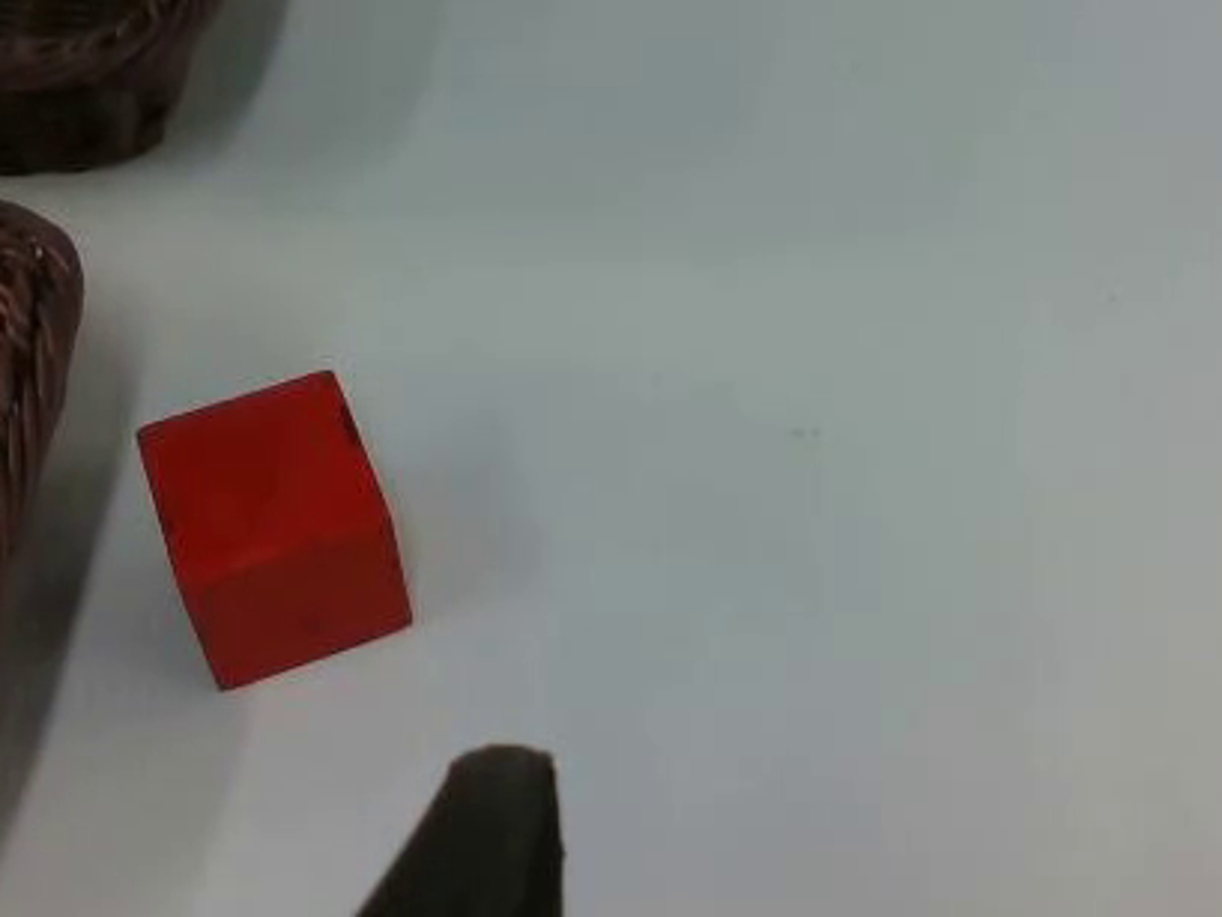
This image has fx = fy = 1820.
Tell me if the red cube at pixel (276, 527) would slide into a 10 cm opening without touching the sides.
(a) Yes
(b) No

a

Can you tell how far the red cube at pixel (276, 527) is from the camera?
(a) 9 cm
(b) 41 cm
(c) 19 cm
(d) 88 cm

b

